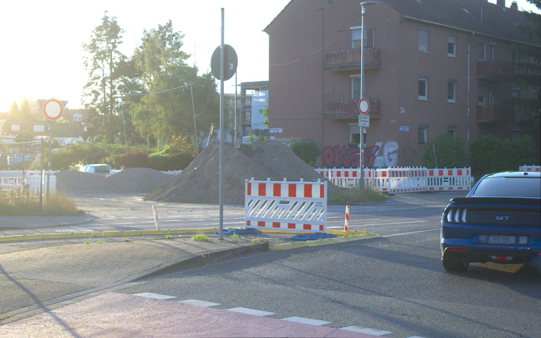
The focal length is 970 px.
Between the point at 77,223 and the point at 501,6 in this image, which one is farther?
the point at 501,6

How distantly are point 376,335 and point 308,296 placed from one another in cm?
226

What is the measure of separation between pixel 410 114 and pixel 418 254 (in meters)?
39.1

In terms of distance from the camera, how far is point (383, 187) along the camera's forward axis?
41704 mm

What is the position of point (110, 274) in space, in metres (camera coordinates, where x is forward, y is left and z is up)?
(12.32, 2.02, -1.38)

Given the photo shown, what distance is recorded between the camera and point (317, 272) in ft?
42.4

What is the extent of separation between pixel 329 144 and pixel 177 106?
29129 millimetres

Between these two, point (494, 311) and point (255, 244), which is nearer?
point (494, 311)

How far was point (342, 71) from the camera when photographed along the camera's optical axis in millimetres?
56426

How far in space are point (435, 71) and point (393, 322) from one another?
48.0 metres

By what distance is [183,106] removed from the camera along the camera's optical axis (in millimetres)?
78438

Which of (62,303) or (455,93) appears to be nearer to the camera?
(62,303)

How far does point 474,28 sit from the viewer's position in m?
58.8

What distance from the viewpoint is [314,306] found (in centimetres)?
1018

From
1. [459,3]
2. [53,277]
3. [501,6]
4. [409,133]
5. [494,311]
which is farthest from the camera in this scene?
[501,6]

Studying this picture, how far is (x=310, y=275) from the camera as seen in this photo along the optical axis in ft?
41.2

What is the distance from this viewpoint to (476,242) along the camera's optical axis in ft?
37.4

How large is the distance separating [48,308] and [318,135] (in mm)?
48227

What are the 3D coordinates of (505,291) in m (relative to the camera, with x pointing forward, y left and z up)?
(11.34, -2.78, -1.47)

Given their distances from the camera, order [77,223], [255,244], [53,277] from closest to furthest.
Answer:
[53,277] < [255,244] < [77,223]

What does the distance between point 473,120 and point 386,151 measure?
802 centimetres

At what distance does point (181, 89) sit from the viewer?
260ft

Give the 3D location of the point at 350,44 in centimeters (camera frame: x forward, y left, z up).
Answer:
(5607, -472, 698)
